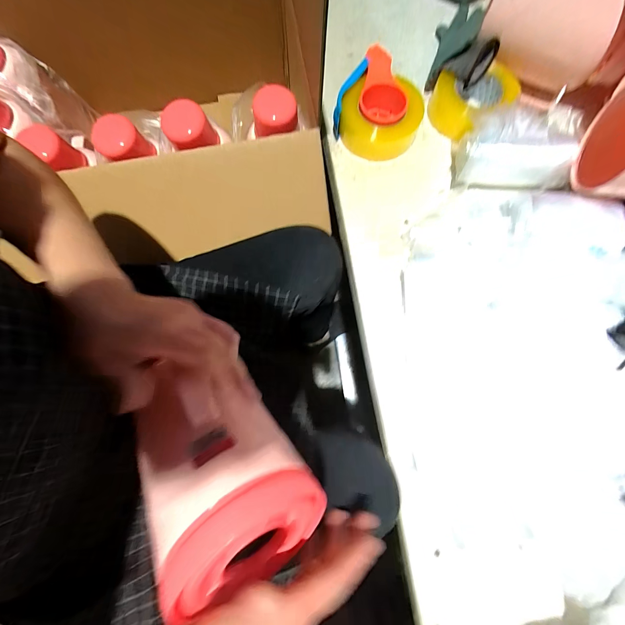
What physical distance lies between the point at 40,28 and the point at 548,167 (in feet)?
4.43

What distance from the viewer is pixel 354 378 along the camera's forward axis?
2.725 ft

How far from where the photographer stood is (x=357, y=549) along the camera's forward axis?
23.8 cm

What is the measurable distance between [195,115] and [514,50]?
0.54 m

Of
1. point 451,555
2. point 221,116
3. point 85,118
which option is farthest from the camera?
point 221,116

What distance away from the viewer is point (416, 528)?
36.8 cm

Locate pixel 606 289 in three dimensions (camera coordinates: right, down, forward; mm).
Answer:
(393, -31, 382)

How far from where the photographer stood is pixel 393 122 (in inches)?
17.94

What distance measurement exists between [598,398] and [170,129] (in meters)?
0.75

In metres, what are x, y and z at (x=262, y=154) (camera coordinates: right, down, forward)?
(-0.077, -0.241, 0.437)

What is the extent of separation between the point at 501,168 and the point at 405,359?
1.058ft

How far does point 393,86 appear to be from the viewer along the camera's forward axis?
44.9 centimetres

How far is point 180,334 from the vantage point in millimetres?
219

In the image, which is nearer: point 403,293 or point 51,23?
point 403,293

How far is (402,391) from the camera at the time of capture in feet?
1.37

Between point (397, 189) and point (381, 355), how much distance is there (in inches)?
10.98

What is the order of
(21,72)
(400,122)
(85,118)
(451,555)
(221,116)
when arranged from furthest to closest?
(221,116)
(85,118)
(21,72)
(400,122)
(451,555)

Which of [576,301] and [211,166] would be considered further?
[211,166]

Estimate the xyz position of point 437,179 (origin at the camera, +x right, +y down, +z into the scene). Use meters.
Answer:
(0.209, -0.222, 0.478)

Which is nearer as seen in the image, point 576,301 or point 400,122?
point 576,301

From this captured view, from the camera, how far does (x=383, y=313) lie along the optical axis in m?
0.44

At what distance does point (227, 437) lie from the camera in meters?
0.24

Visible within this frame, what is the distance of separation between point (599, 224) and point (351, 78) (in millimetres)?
416
